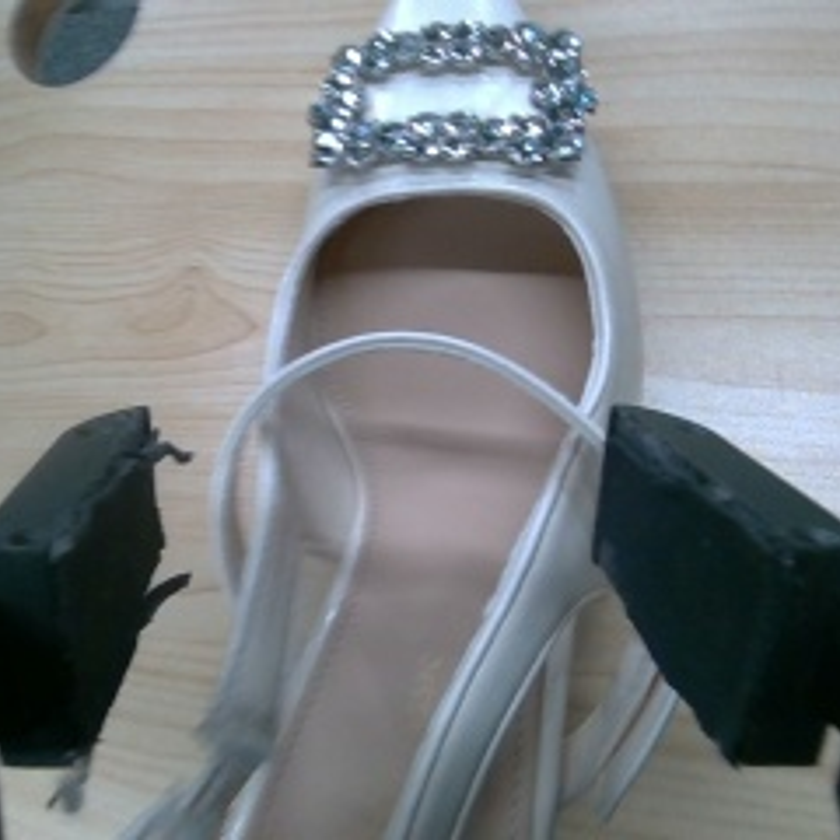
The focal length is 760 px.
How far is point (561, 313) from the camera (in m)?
0.166
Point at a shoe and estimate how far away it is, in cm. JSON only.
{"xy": [414, 582], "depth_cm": 17.7}
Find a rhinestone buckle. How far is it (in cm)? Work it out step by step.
Position in the image: (537, 141)
Opposite edges: (320, 94), (593, 94)
Span in the image = 593 − 320 = 273 px
Actual span ≈ 5.5 cm
Distance from the camera = focal length × actual span / span in the image = 760 × 5.5 / 273 = 15.3 cm
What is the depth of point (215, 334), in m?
0.207
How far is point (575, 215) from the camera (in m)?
0.141
